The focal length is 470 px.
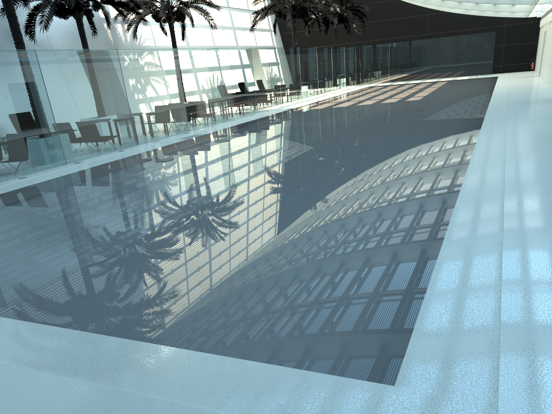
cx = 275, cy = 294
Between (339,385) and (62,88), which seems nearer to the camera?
(339,385)

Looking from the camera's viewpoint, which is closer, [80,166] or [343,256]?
[343,256]

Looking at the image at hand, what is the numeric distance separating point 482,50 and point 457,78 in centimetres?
233

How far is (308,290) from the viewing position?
4.13 m

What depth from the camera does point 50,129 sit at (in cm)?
1157

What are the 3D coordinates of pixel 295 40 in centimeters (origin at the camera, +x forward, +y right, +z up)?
(2699, 110, 1457)

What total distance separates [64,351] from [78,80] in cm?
1112

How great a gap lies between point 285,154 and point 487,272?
7397 millimetres

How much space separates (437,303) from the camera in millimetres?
3688

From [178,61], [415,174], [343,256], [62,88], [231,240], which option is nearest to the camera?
[343,256]

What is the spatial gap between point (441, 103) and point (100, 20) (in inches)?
613

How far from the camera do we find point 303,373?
3.01 m

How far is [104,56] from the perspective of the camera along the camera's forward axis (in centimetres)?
1289

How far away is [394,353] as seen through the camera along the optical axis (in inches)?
123

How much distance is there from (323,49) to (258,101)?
9.67m

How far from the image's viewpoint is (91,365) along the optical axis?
10.8ft

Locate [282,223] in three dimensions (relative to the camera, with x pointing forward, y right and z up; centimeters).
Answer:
(596, 8, 89)

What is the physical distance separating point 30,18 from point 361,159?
13892 millimetres

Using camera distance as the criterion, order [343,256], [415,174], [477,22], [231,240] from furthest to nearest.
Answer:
[477,22], [415,174], [231,240], [343,256]

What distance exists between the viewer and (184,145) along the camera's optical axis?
45.0 feet

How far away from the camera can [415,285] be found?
4.02 metres

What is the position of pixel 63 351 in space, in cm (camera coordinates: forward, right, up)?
(353, -159, -43)
